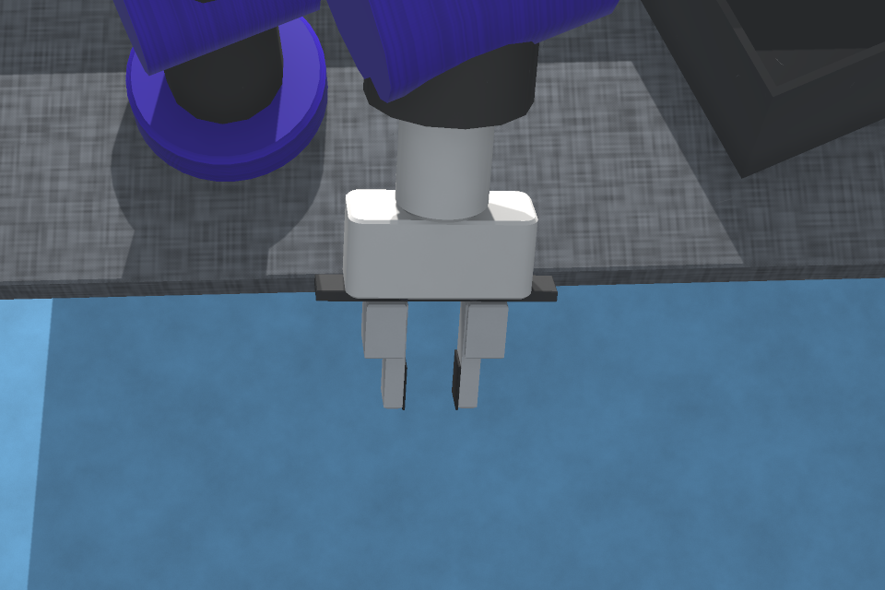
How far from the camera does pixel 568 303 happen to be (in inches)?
75.97

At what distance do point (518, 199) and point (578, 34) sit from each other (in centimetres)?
42.6

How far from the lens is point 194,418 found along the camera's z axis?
1.88 metres

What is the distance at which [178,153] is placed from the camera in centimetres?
121.7

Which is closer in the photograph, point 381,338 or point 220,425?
point 381,338

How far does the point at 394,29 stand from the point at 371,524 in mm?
1125

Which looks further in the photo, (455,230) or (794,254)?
(794,254)

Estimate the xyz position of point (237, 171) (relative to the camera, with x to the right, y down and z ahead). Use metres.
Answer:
(-0.137, -0.083, 1.226)

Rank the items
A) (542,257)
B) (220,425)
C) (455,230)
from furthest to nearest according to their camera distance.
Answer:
(220,425) > (542,257) > (455,230)

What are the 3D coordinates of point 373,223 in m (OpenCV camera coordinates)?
(-0.032, -0.033, 0.859)

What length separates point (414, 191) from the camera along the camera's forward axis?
2.807ft

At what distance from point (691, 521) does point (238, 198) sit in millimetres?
776

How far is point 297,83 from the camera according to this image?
1233mm

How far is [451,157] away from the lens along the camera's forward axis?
2.764ft

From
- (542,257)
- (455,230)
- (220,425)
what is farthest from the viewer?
(220,425)

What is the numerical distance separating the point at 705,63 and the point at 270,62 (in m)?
0.29

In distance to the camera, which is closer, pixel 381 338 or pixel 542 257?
pixel 381 338

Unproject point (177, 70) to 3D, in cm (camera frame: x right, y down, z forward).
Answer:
(-16.9, -14.3, 117.0)

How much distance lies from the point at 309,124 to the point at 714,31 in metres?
0.27

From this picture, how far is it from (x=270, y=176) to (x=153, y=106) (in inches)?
3.58

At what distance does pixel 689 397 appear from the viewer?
6.211 feet

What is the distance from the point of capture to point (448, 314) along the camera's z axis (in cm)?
192.4

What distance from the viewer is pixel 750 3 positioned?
4.251 feet
